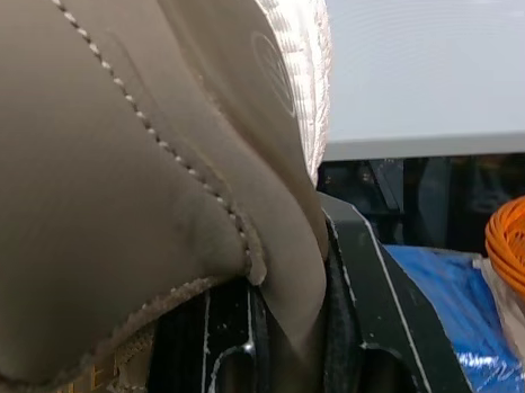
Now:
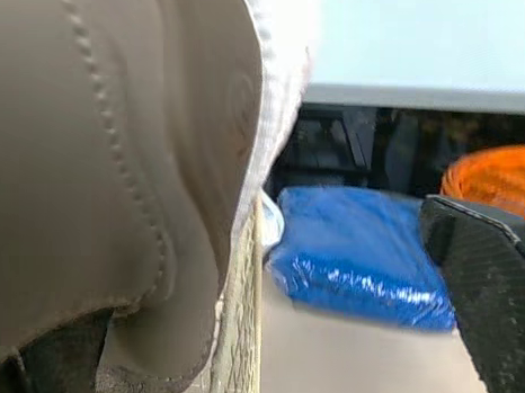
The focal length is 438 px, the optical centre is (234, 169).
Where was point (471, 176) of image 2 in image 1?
[515, 222]
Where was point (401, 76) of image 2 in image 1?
[426, 124]
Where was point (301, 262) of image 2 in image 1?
hidden
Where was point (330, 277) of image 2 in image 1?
hidden
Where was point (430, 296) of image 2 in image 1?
[493, 360]
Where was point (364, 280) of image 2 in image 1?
hidden
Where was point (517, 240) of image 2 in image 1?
on the gripper
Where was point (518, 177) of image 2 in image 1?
out of view
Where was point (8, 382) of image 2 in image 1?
on the gripper
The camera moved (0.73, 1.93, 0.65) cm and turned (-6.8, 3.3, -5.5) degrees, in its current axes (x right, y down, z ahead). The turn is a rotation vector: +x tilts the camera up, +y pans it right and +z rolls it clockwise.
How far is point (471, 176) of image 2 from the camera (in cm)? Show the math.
Match in image 1: (515, 222)
Lens distortion: too large to triangulate
Estimated depth ≈ 43.4 cm
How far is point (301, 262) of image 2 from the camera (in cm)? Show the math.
Match in image 1: hidden, so can't triangulate
Estimated depth ≈ 36.6 cm
